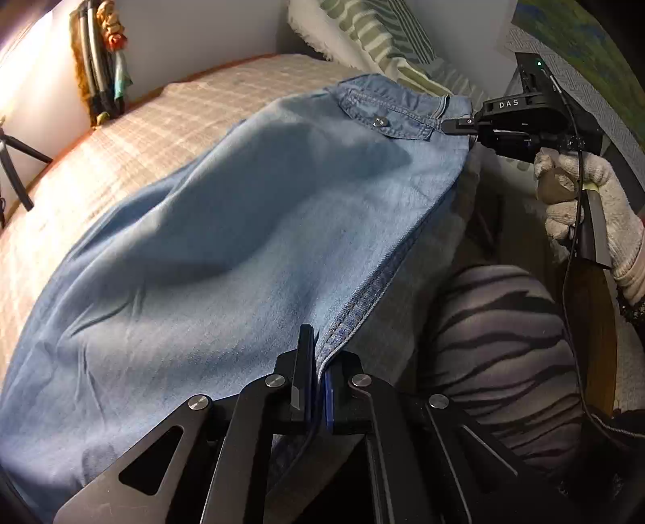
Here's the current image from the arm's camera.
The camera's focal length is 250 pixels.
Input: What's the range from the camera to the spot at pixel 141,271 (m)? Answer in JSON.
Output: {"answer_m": 0.133}
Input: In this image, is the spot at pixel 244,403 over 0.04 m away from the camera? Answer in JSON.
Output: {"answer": true}
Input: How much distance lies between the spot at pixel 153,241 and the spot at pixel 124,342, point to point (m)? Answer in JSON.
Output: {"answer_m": 0.068}
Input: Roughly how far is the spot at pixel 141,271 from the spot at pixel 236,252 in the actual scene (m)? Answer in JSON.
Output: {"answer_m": 0.067}
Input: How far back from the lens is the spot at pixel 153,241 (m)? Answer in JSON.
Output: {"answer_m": 0.137}
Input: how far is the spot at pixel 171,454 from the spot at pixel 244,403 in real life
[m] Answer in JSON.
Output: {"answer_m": 0.030}
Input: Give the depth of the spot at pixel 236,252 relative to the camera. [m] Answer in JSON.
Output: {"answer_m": 0.157}
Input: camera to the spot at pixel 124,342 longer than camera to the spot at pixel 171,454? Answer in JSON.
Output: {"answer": true}
